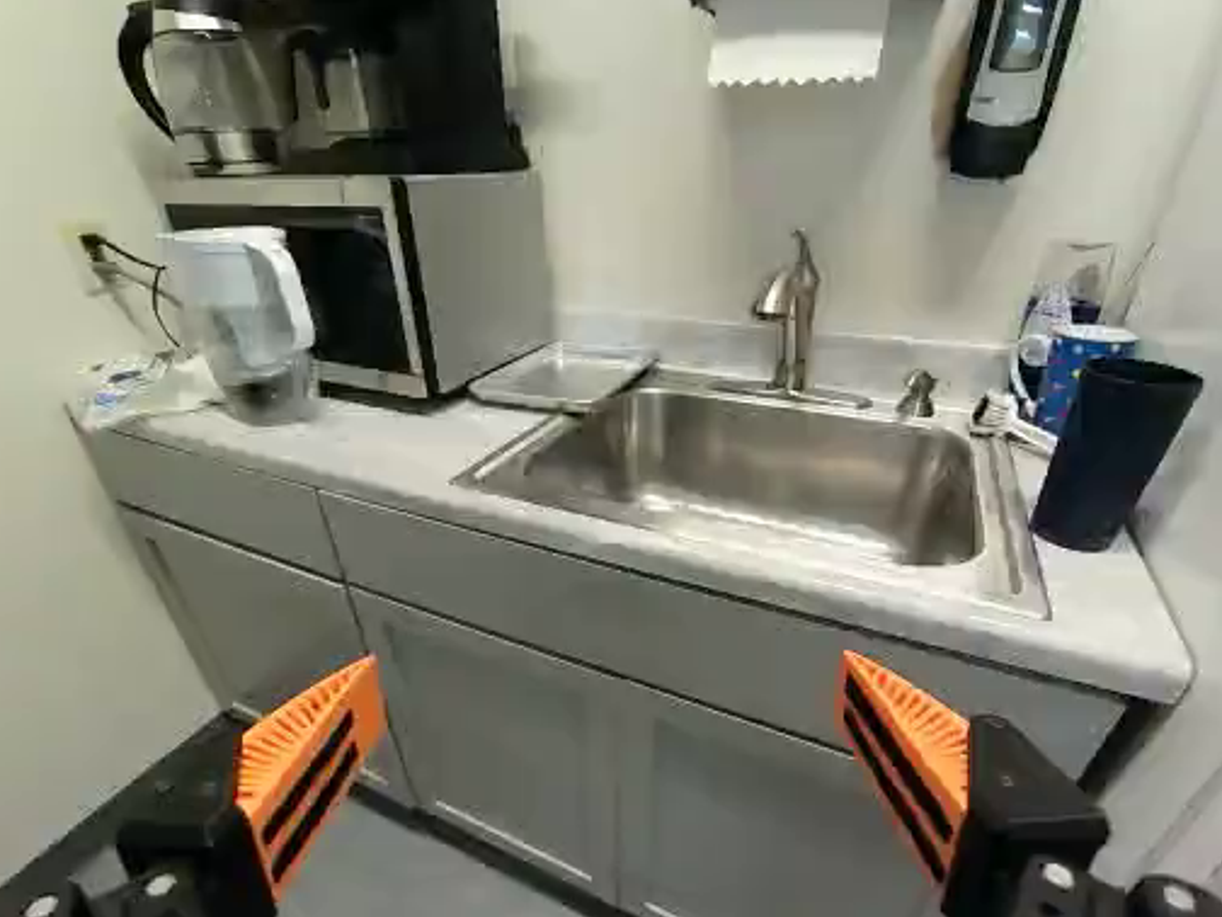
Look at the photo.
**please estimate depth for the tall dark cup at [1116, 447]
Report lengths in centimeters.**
About 49 cm from the camera.

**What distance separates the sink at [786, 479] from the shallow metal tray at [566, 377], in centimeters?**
approx 40 cm

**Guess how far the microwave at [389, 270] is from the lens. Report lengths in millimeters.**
Estimated at 761 mm.

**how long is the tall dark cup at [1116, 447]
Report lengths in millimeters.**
Around 181 mm, longest side.

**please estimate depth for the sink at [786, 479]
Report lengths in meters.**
The depth is 0.92 m.

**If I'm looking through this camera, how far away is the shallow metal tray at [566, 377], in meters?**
0.95 m.

